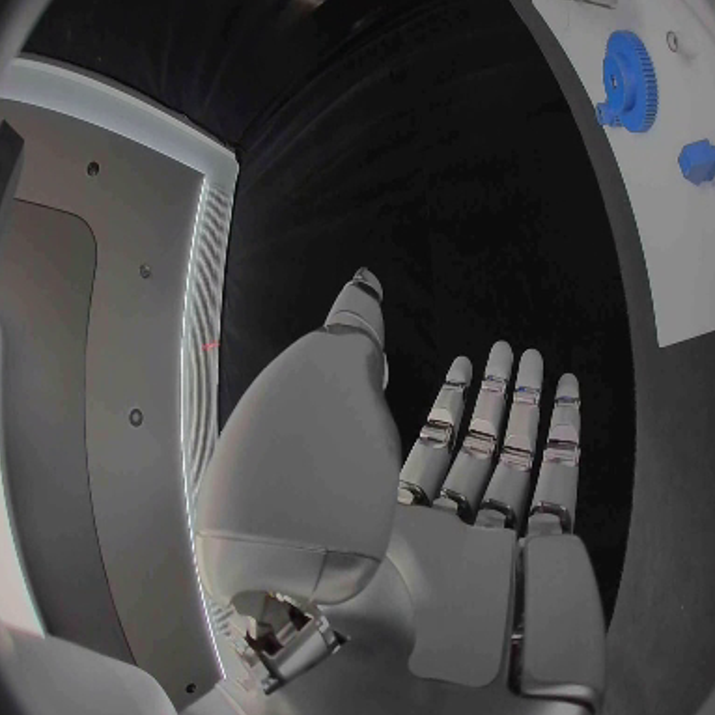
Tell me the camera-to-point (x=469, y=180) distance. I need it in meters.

approximately 0.475 meters

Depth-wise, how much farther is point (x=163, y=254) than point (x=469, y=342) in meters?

approximately 0.654 meters

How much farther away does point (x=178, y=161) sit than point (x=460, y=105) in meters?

approximately 0.688 meters

